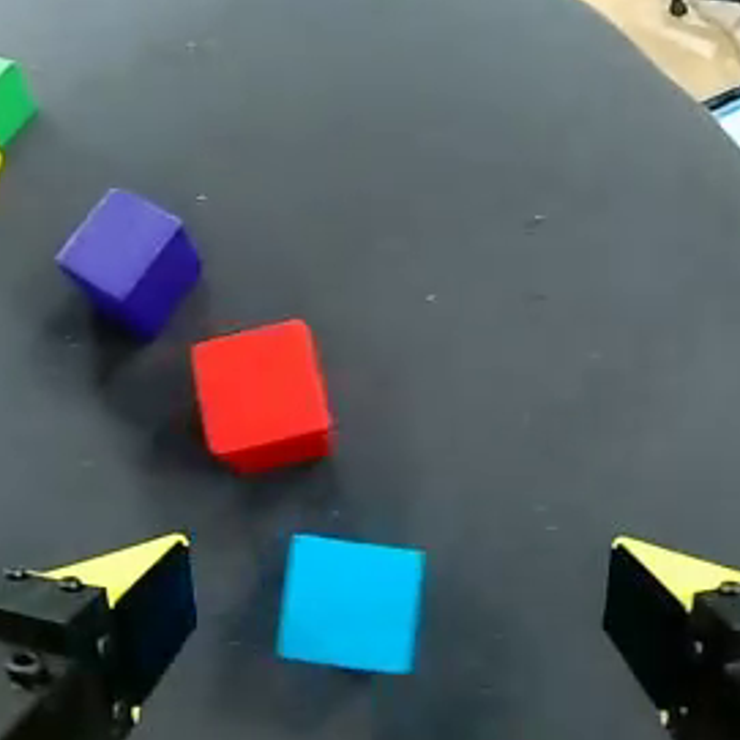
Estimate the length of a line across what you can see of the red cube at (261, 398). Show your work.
Physical size: about 3.2 cm
Edges: (202, 413), (324, 384)
Size in the image = sqrt((324 - 202)^2 + (413 - 384)^2) = 125 px
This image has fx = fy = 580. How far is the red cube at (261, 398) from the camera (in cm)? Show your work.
Depth = focal length * physical size / size in the image = 580 * 3.2 / 125 = 14.8 cm
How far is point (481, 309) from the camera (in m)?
0.188
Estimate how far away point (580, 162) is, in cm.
21.7
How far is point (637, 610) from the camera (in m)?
0.090
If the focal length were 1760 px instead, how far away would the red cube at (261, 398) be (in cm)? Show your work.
Depth = focal length * physical size / size in the image = 1760 * 3.2 / 125 = 45.1 cm
